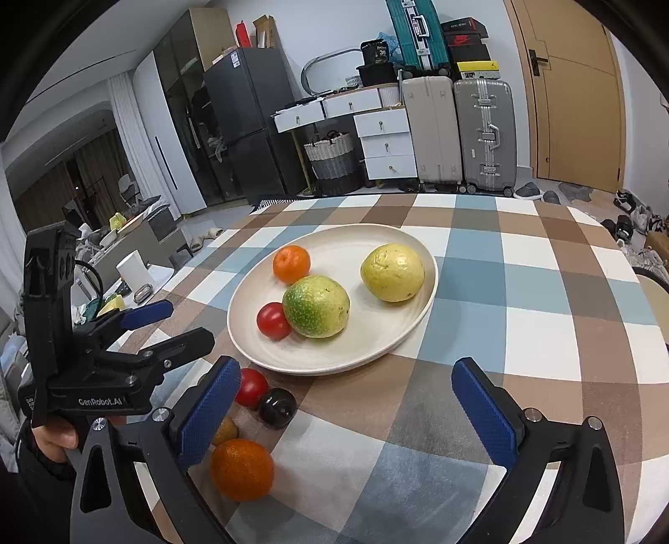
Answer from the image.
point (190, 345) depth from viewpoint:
0.16 m.
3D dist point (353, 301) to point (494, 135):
1.61 m.
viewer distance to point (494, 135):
1.18 m.
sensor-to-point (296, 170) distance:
2.15 m.
